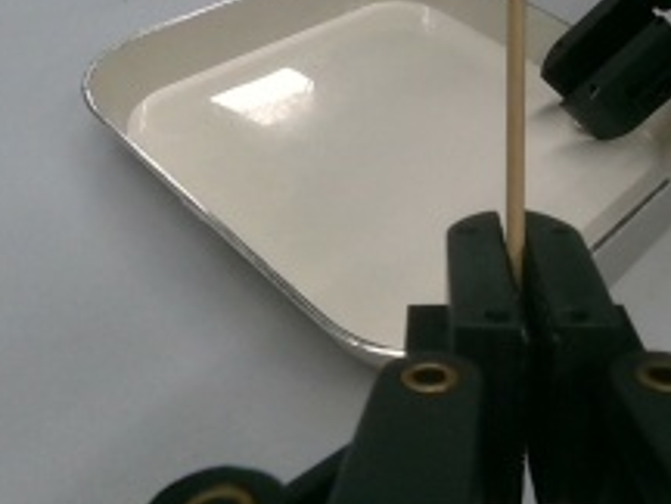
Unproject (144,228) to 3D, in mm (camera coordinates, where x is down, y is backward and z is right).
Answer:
(-6, -188, -50)

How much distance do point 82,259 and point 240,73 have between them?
8.7 cm

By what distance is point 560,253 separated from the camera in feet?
0.30

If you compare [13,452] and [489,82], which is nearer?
[13,452]

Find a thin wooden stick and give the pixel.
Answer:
(517,91)

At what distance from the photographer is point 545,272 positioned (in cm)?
8.7

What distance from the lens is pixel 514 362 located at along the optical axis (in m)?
0.08

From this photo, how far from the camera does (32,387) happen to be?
0.16 m

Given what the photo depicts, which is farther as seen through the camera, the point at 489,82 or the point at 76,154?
the point at 489,82

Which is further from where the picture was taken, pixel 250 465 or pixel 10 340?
pixel 10 340

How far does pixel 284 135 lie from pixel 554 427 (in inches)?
6.06

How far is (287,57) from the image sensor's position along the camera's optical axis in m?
0.24

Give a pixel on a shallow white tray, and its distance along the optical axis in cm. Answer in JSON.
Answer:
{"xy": [169, 51], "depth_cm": 22.3}

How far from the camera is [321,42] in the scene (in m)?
0.25

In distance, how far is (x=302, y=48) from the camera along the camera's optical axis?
24.5 cm

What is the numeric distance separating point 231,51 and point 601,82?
0.12 m

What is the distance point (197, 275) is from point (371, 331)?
4.7 cm

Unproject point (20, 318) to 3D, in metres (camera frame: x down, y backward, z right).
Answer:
(0.015, -0.168, -0.072)

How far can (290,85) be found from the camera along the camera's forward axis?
23.0 cm
